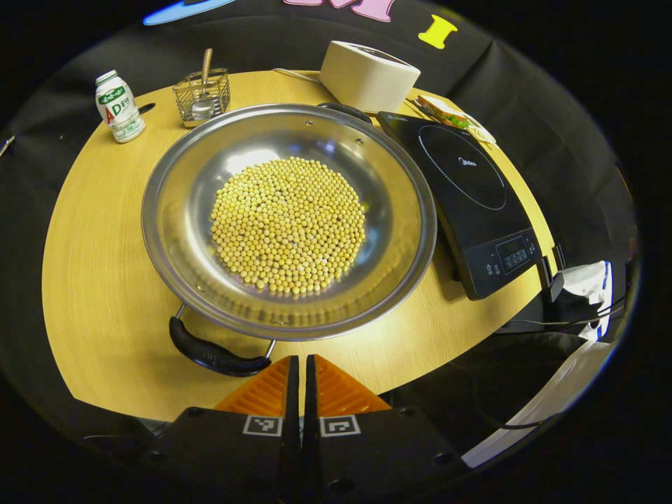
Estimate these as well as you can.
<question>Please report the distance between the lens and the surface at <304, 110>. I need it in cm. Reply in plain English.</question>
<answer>Looking through the camera, the surface at <304, 110> is about 21.6 cm away.</answer>
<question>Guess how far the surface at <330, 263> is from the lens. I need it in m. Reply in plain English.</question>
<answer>In this image, the depth of the surface at <330, 263> is roughly 0.226 m.</answer>
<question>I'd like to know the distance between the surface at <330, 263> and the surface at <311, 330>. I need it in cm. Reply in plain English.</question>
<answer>Straight-line distance, the surface at <330, 263> to the surface at <311, 330>: 9.3 cm.</answer>
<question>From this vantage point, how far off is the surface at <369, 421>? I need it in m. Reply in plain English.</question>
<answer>The z-distance from the camera to the surface at <369, 421> is 0.061 m.</answer>
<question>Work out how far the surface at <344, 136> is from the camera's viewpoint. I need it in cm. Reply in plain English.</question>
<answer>Along the camera's viewing axis, the surface at <344, 136> is 24.1 cm out.</answer>
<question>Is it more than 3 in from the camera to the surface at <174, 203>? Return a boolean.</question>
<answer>true</answer>
